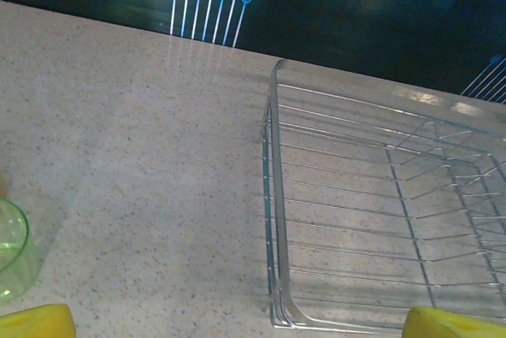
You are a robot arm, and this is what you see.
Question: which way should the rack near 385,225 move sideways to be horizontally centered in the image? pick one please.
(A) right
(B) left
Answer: (B) left

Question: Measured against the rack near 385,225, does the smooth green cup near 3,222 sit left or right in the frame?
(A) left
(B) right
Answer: (A) left

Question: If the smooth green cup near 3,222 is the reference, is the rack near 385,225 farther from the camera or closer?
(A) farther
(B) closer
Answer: (A) farther

